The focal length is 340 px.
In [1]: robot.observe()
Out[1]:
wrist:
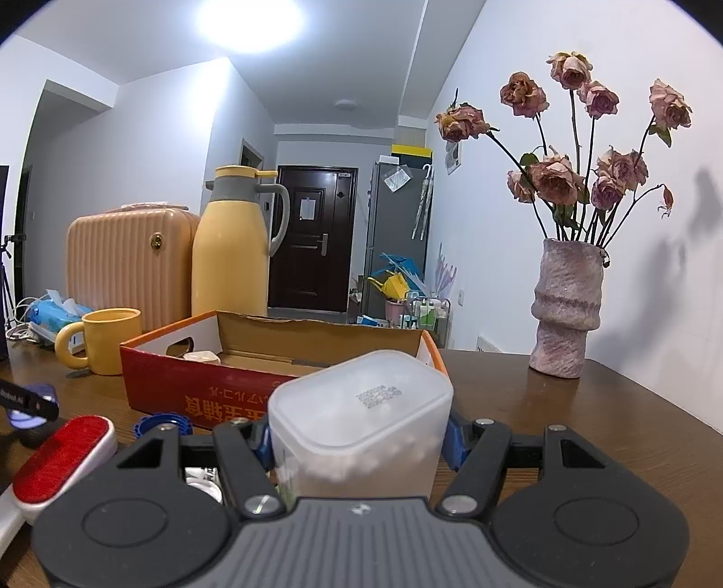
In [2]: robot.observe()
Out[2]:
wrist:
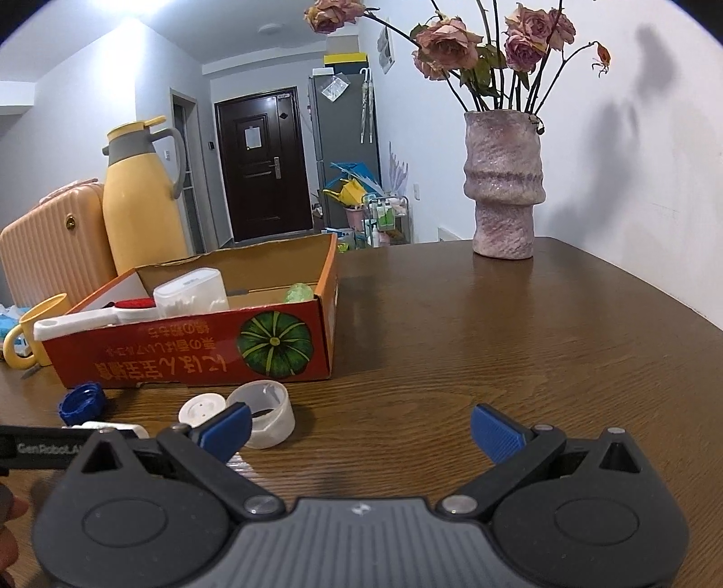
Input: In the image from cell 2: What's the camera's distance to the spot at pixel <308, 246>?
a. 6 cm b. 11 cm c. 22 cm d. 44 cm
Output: d
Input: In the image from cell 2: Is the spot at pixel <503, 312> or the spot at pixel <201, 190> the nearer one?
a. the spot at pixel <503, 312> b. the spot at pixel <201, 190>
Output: a
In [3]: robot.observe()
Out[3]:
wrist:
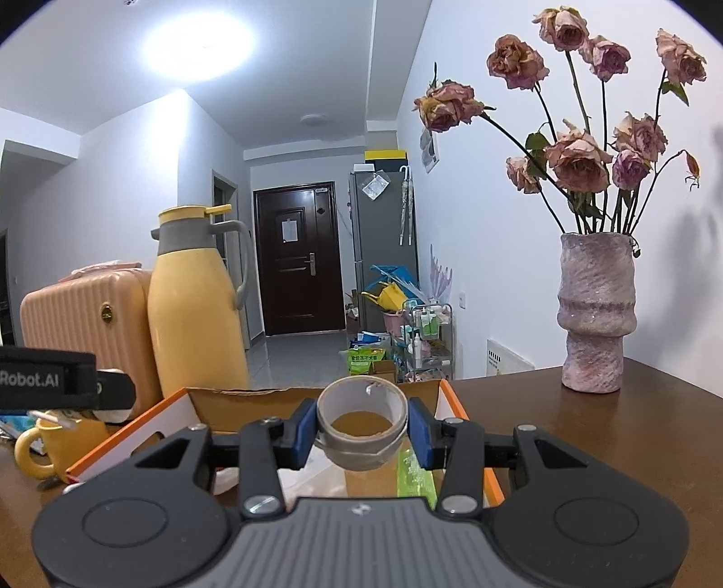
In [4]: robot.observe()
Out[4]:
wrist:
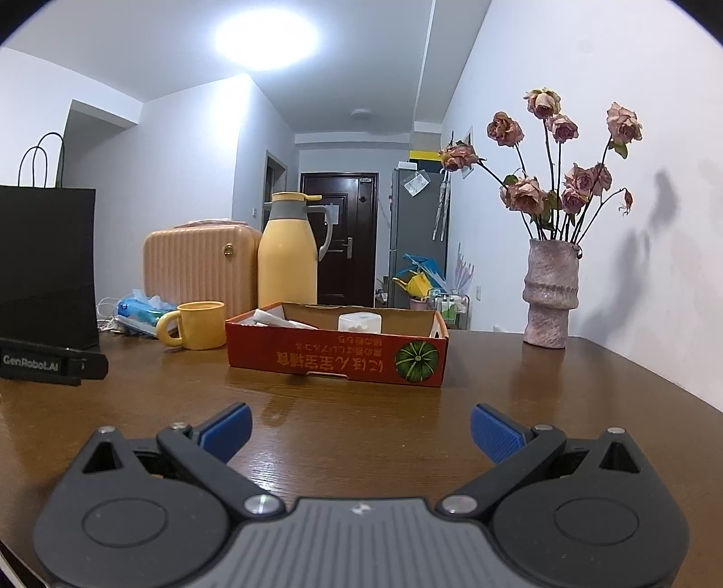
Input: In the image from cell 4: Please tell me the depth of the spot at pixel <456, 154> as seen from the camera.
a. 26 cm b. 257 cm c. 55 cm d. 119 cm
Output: c
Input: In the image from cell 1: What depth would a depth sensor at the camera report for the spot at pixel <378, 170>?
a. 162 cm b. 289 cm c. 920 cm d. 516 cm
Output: b
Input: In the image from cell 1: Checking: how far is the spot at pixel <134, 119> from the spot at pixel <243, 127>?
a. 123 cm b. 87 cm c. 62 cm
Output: a
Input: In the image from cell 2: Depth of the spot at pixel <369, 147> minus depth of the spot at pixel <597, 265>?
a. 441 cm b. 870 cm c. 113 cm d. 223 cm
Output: d
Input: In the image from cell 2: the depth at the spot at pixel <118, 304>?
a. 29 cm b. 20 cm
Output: a
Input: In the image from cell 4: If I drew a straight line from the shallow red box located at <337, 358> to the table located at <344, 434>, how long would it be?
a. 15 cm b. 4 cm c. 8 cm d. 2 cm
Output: a
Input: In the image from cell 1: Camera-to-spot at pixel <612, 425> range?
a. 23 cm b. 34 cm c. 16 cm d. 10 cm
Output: b
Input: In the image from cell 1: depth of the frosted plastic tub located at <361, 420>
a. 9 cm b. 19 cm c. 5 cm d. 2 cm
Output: a
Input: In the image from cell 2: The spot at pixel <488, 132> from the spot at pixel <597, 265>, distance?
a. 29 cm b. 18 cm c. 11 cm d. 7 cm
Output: a
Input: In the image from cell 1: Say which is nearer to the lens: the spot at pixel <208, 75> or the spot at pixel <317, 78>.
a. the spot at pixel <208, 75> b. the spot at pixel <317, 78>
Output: a
